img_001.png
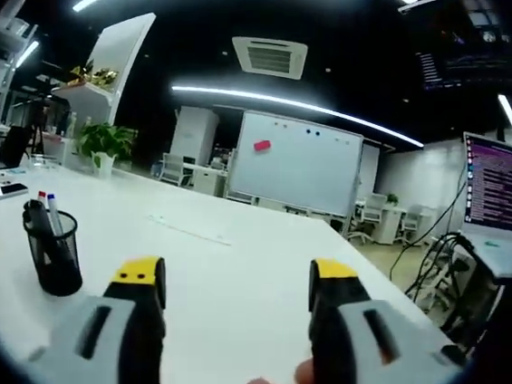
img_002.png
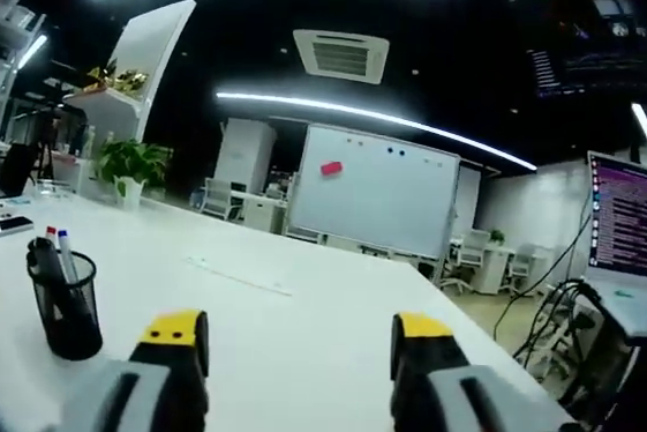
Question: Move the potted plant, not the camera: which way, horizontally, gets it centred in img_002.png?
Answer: right

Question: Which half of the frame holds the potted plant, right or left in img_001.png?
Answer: left

